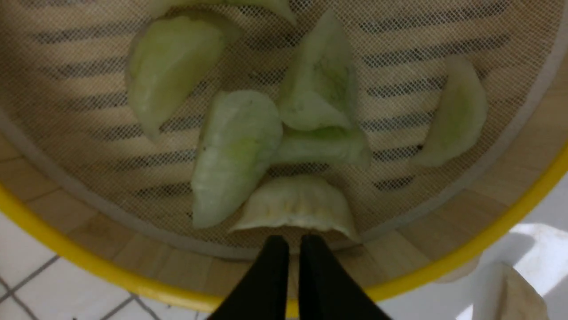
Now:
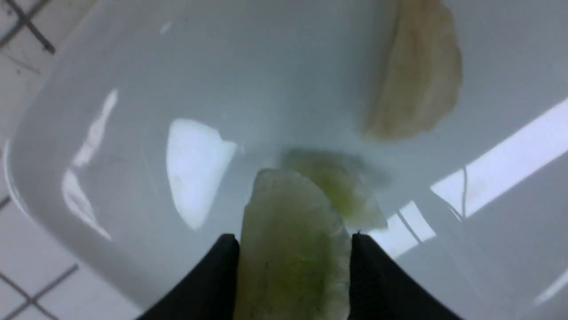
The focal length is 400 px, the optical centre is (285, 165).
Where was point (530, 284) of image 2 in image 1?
out of view
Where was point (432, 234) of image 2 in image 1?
out of view
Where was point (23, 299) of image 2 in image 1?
out of view
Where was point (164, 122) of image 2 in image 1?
out of view
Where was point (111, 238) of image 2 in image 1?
out of view
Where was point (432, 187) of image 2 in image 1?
out of view
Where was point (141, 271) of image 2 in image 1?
out of view
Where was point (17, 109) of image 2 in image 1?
out of view
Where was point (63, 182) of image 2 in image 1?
out of view
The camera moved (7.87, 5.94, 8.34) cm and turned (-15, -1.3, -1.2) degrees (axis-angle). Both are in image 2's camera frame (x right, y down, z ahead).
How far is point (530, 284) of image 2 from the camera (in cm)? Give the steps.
Match in image 1: out of view, so can't triangulate
Depth ≈ 18.4 cm
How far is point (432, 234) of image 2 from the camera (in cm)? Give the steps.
Match in image 1: out of view, so can't triangulate
Depth ≈ 17.0 cm
